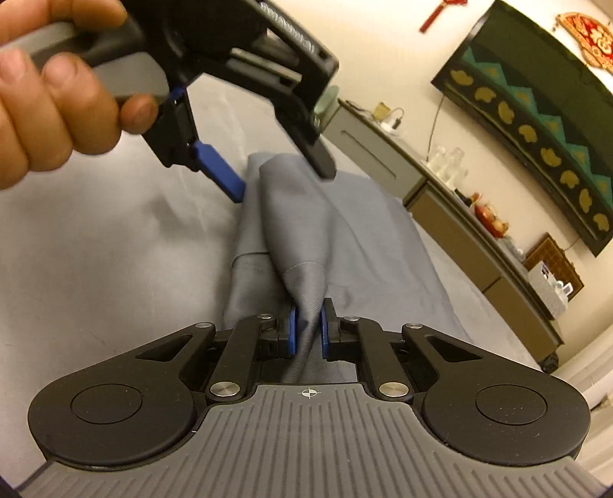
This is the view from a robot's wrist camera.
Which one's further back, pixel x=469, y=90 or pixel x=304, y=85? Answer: pixel x=469, y=90
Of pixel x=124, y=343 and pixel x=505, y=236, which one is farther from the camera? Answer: pixel x=505, y=236
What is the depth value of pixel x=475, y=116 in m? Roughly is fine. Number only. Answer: 1.3
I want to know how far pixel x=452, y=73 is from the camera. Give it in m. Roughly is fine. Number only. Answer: 1.3
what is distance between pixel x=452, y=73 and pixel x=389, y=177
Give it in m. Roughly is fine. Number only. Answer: 0.8
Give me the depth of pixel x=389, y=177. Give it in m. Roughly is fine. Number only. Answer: 1.4
